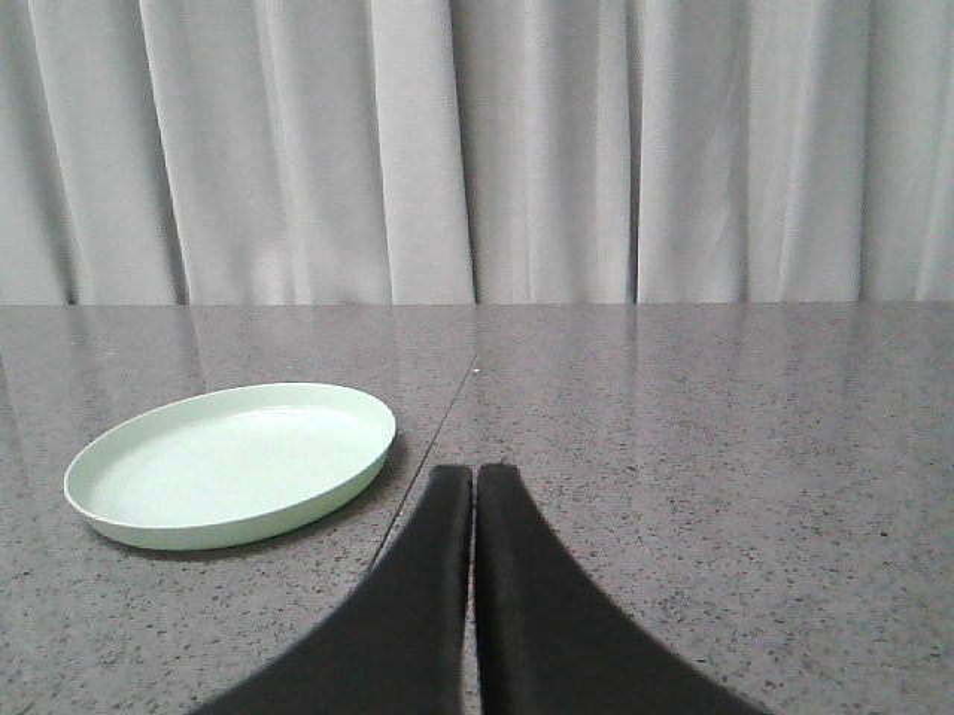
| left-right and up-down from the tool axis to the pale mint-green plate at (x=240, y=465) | left 13.8 cm / down 16.6 cm |
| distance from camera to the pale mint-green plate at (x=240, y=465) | 44.8 cm |
